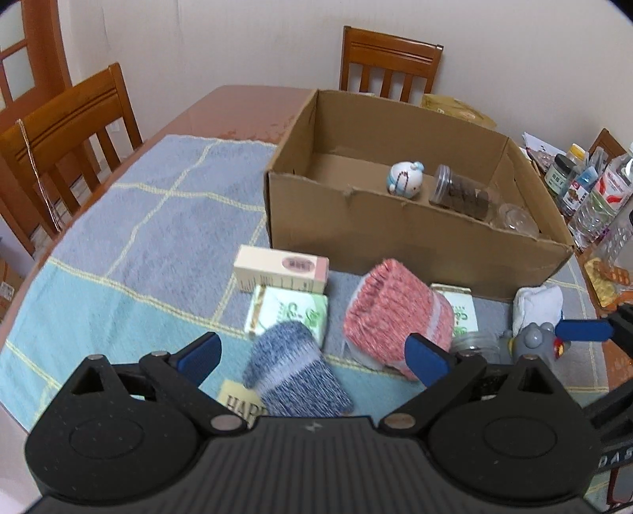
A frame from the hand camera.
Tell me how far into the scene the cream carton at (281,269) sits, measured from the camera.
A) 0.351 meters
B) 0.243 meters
B) 0.243 meters

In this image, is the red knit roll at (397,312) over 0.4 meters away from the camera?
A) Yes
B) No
B) No

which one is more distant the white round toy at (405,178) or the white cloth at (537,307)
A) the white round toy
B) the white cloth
A) the white round toy

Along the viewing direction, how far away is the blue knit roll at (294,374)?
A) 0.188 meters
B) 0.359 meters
A) 0.188 meters

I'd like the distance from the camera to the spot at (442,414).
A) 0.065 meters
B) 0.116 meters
A) 0.065 meters

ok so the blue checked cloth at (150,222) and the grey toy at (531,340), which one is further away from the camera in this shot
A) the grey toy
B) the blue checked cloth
B) the blue checked cloth

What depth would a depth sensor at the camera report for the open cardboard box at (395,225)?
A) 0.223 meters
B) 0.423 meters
A) 0.223 meters

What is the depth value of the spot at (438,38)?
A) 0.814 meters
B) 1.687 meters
A) 0.814 meters

